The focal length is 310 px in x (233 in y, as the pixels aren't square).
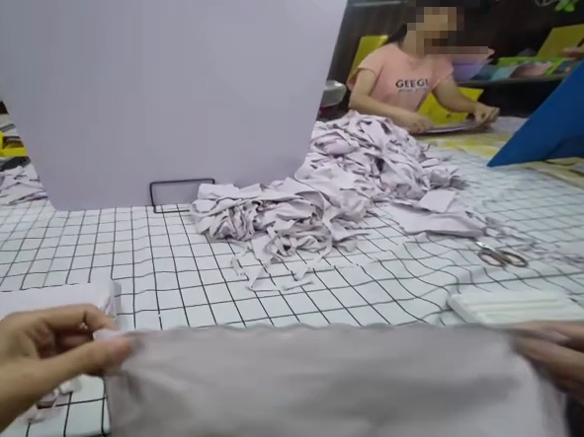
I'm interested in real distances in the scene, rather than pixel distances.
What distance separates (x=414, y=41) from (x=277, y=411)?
1.661 m

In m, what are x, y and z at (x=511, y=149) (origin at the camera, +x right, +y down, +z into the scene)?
(0.527, -0.225, 1.078)

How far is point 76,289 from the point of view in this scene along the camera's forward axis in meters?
0.404

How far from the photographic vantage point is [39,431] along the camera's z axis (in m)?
0.225

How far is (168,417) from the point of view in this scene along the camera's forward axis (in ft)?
0.572

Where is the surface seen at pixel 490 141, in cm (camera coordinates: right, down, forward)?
(61.9, -33.4, 138.5)

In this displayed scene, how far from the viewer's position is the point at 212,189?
2.295 feet

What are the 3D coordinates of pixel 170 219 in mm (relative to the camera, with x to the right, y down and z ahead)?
(-264, -2, 660)

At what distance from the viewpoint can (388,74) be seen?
151.6 centimetres

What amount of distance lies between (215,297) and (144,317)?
11.6cm

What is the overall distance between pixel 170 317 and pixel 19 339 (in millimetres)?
282

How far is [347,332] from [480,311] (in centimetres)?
35.8

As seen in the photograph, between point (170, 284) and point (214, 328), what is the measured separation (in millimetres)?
306

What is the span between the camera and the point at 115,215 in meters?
0.647

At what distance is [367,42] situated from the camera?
12.749 feet

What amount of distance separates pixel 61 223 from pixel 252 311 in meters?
0.503

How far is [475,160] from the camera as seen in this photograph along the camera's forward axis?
120.8 centimetres

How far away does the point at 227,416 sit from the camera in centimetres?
18.6
